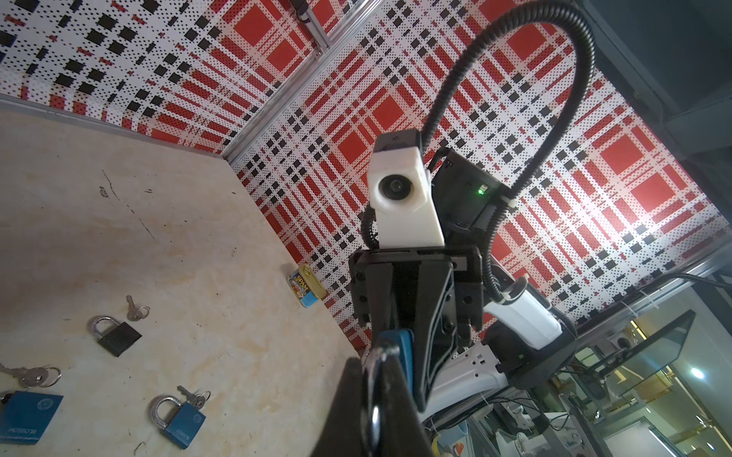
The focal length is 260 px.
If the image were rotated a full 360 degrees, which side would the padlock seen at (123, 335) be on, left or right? Left.
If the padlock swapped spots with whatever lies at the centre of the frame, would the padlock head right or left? Right.
